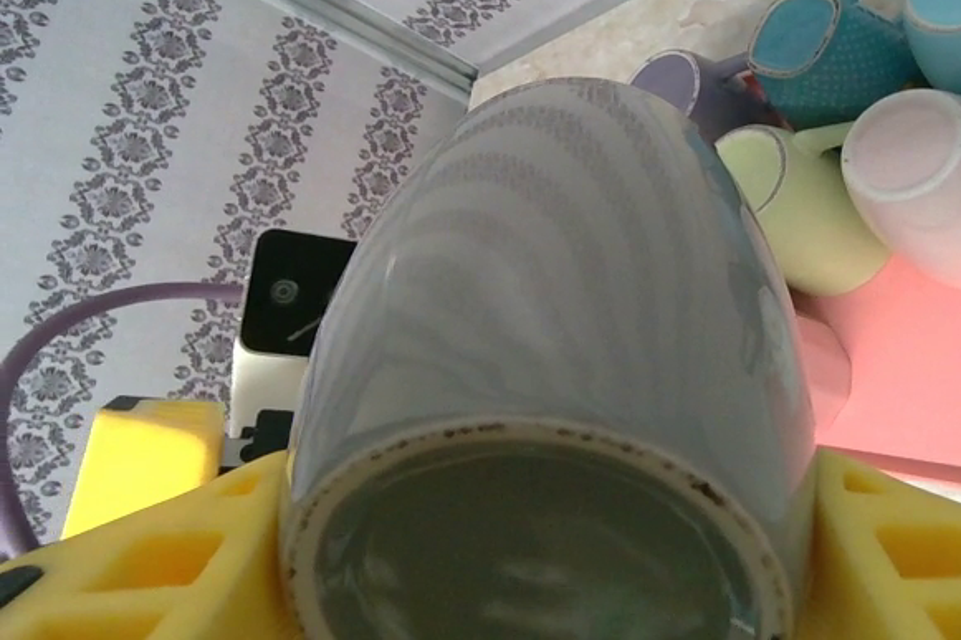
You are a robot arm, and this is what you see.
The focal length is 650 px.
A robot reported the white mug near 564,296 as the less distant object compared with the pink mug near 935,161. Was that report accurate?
Yes
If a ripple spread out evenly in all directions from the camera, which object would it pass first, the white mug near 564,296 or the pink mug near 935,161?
The white mug
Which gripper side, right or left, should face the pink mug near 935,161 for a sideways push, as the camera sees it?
Right
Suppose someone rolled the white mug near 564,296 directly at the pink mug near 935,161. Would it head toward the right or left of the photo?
Right
